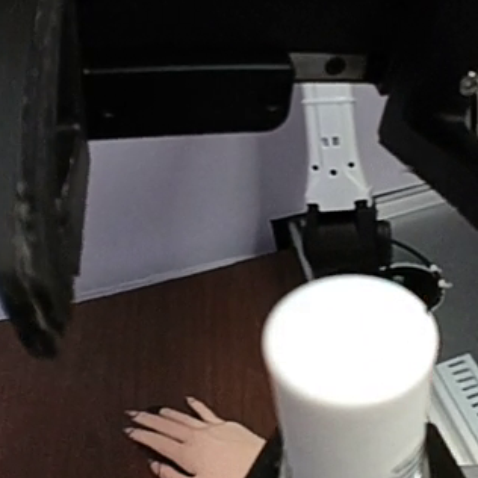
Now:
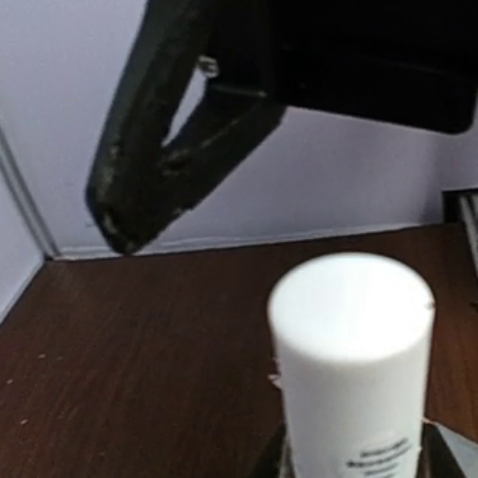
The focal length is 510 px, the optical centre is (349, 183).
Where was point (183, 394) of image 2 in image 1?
[48, 460]
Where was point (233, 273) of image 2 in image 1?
[77, 330]
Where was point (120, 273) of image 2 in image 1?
out of view
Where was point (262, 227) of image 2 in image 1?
[99, 279]
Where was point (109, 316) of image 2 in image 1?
out of view
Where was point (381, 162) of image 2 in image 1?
[206, 199]
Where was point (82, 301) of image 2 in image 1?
out of view
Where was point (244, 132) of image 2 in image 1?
moved
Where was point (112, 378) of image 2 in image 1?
out of view
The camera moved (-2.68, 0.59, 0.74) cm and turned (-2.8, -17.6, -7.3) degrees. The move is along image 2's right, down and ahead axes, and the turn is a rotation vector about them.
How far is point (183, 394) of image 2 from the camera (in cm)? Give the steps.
Same point in image 1: (48, 460)
Lens distortion: too large to triangulate
Estimated depth ≈ 50.3 cm
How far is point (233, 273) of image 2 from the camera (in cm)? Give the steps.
Same point in image 1: (77, 330)
Lens distortion: too large to triangulate
Estimated depth ≈ 67.9 cm
